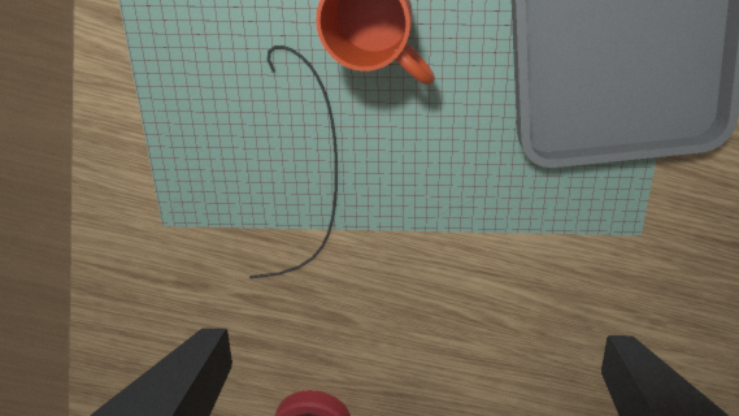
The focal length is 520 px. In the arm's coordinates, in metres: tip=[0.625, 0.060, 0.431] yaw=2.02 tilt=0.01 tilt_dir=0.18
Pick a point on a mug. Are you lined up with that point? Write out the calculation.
Mug: at (369, 25)
Going straight down, the gripper lands at: (422, 94)
Gap right in the image ≈ -0.046 m
Gap up in the image ≈ 0.060 m
Image right, in the arm's axes = (cos(yaw), sin(yaw)) = (cos(2.02), sin(2.02)) = (-0.434, 0.901)
Image up, in the arm's axes = (-sin(yaw), cos(yaw)) = (-0.901, -0.434)
Move = gap right · image right + gap up · image up = -0.046 · (-0.434, 0.901) + 0.060 · (-0.901, -0.434) = (-0.034, -0.067) m
New position = tip + move = (0.625, 0.060) + (-0.034, -0.067) = (0.591, -0.007) m
Length of the move = √((-0.034)² + (-0.067)²) = 0.075 m
Lined up (within 0.02 m)? 0.075 ≥ 0.02, so no
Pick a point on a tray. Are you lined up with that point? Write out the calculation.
Tray: at (629, 50)
Going straight down, the gripper lands at: (422, 94)
Gap right in the image ≈ 0.177 m
Gap up in the image ≈ 0.041 m
Image right, in the arm's axes = (cos(yaw), sin(yaw)) = (cos(2.02), sin(2.02)) = (-0.434, 0.901)
Image up, in the arm's axes = (-sin(yaw), cos(yaw)) = (-0.901, -0.434)
Move = gap right · image right + gap up · image up = 0.177 · (-0.434, 0.901) + 0.041 · (-0.901, -0.434) = (-0.114, 0.142) m
New position = tip + move = (0.625, 0.060) + (-0.114, 0.142) = (0.511, 0.202) m
Length of the move = √((-0.114)² + 0.142²) = 0.182 m
Lined up (within 0.02 m)? 0.182 ≥ 0.02, so no
